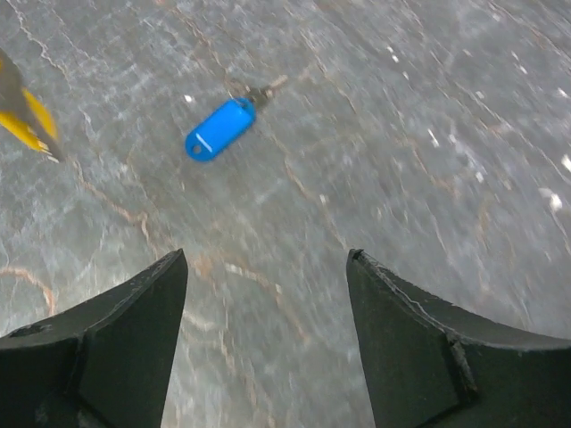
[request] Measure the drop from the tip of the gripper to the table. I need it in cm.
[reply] 6.2 cm
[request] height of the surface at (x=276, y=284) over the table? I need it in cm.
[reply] 0.0 cm
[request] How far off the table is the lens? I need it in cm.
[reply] 21.1 cm
